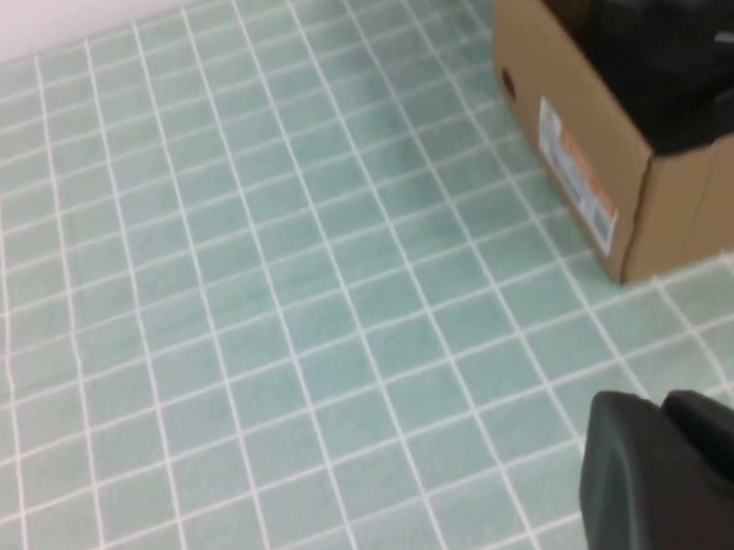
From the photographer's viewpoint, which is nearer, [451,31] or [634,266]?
[634,266]

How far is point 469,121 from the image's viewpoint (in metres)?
0.587

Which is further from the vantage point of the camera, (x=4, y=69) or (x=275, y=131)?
(x=4, y=69)

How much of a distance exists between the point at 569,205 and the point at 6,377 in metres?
0.403

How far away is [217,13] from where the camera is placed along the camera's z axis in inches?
27.75

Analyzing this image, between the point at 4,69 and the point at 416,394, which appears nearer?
the point at 416,394

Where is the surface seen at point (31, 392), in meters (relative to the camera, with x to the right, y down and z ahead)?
(-0.227, 0.079, 0.517)

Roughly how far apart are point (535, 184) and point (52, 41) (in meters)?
0.467

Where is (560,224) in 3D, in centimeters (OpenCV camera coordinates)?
(13.1, -3.4, 52.3)

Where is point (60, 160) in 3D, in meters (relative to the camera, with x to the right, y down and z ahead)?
(-0.253, -0.095, 0.634)

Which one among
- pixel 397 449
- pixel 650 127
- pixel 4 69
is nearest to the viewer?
pixel 397 449

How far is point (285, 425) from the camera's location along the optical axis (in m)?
0.476

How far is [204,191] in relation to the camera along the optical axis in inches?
23.25

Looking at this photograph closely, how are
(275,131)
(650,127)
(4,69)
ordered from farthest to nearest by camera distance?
(4,69), (275,131), (650,127)

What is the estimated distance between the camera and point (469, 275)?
20.20 inches

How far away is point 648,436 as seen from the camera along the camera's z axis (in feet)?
0.310

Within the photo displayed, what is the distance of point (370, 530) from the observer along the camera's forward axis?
433 mm

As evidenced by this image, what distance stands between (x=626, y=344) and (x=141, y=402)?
12.20 inches

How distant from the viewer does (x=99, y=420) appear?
49.8cm

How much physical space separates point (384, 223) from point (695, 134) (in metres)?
0.221

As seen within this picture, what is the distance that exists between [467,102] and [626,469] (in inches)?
21.15

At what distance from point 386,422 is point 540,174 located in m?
0.213

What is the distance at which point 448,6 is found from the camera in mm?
660
